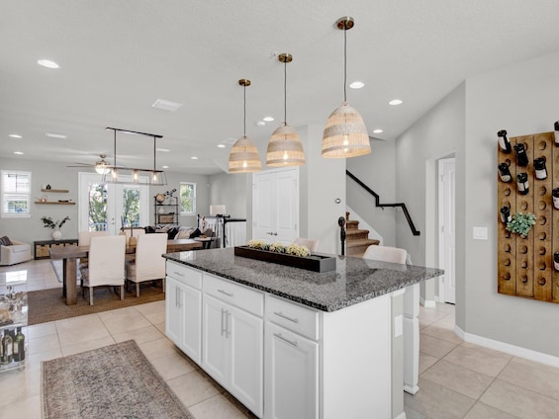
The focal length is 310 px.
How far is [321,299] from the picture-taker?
1.51 meters

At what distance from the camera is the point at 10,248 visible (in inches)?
286

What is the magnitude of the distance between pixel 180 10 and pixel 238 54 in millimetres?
659

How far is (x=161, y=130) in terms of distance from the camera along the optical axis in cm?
535

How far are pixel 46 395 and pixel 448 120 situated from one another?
14.7ft

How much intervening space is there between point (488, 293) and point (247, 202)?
4.24 metres

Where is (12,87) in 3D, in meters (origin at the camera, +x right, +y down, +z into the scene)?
(-2.84, -1.30, 3.46)

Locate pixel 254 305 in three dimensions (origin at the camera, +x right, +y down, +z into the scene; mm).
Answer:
(-147, 585, 1907)

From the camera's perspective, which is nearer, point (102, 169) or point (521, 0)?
point (521, 0)

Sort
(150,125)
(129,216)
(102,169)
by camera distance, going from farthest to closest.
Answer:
(129,216) > (102,169) > (150,125)

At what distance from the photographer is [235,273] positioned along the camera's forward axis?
2.17 m

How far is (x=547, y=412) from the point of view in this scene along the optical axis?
1.99 meters

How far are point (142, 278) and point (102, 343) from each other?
5.62 feet

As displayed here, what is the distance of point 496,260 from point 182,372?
3.00 meters

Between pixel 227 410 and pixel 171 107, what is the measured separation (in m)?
3.48

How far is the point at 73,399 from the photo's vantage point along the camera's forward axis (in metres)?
2.28

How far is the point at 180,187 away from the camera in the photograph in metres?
11.4

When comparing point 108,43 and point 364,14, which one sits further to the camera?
point 108,43

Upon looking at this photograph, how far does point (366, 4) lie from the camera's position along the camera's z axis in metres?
1.98

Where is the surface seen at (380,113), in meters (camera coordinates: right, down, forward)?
(1.36, -1.30, 4.16)

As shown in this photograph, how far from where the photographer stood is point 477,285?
3.05 m

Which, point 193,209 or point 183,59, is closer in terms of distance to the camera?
point 183,59

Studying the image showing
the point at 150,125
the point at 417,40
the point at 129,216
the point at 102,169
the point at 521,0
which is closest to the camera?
the point at 521,0
